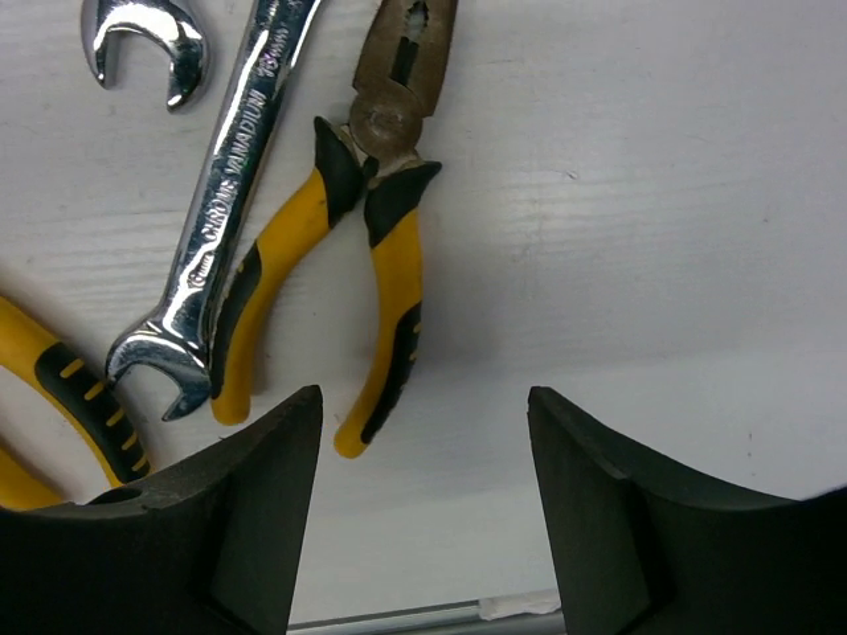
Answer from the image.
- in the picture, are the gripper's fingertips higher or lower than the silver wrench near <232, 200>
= lower
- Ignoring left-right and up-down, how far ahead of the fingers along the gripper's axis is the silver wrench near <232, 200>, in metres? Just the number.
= 0.037
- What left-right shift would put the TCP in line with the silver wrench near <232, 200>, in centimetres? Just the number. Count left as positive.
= 5.2
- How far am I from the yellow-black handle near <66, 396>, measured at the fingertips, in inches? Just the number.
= 4.1
